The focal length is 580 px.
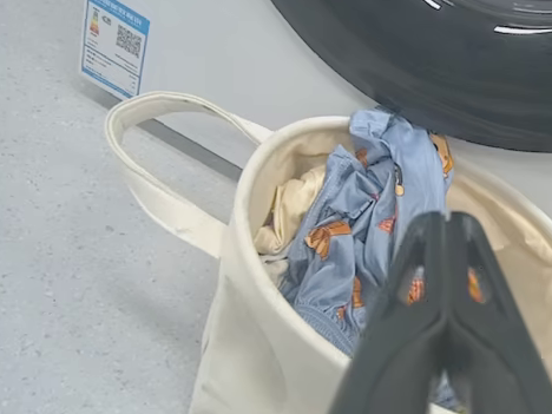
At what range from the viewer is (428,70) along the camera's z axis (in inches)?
18.01

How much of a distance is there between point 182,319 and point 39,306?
0.12 m

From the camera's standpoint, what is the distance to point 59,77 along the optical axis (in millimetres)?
775

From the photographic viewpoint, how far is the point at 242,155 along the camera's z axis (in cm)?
69.1

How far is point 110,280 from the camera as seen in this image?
62.2cm

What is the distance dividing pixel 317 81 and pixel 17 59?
393mm

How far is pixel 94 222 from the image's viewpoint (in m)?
0.66

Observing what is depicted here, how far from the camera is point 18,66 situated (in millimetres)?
771

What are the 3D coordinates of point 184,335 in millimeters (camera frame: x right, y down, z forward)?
(-79, 119, 597)

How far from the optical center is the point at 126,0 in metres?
0.63

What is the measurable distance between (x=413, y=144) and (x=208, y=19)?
0.24 m

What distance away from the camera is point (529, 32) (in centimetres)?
42.1

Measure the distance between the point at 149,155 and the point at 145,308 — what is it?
0.639ft

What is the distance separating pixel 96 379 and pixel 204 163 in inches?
10.55

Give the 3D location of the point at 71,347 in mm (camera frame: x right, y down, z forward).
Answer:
(-166, 118, 575)

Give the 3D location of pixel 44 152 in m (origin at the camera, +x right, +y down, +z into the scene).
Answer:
(-0.232, -0.058, 0.701)

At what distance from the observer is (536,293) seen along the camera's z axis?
50.5 cm

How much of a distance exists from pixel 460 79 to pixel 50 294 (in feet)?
1.34
